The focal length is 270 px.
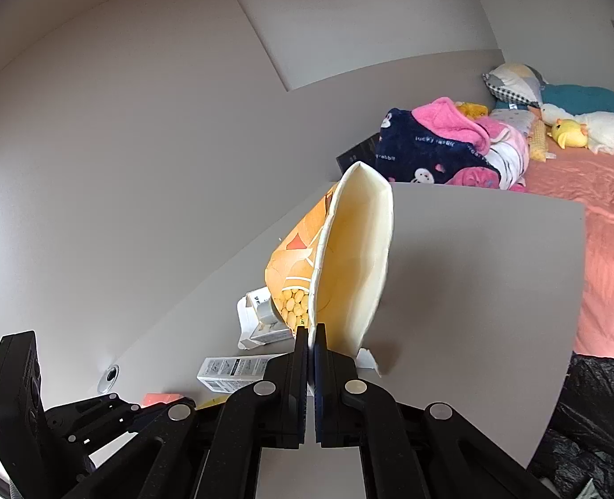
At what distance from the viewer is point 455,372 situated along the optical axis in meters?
0.161

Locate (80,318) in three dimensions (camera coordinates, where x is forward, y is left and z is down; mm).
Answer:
(323, 374, 105)

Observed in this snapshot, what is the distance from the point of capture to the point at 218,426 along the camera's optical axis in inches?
2.29

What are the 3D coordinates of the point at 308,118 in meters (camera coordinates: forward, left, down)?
(0.524, -0.002, -0.273)

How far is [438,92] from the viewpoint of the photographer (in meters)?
0.825

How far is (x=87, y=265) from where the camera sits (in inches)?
12.86

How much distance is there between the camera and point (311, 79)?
0.510m

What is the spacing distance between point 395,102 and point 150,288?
76.1 cm

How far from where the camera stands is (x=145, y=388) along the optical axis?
0.284 metres

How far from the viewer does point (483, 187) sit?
0.401 m

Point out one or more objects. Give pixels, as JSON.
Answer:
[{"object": "black bin bag", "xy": [613, 420]}, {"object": "bed", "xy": [600, 215]}]

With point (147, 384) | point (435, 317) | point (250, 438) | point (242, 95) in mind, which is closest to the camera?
point (250, 438)

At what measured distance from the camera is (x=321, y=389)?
0.079m

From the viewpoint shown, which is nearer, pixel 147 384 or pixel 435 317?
pixel 435 317

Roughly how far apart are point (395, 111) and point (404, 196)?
0.271 m

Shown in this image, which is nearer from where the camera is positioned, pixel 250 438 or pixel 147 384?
pixel 250 438

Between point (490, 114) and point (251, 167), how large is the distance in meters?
1.442

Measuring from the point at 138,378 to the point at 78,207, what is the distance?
0.271 meters
